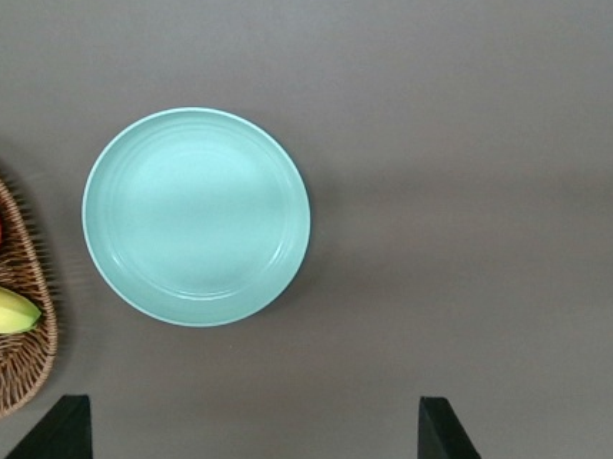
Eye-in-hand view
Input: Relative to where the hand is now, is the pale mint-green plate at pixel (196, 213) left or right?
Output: left
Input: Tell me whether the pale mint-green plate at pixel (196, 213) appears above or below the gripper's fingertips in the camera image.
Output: above
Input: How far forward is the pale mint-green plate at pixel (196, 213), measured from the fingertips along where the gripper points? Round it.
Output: approximately 34cm
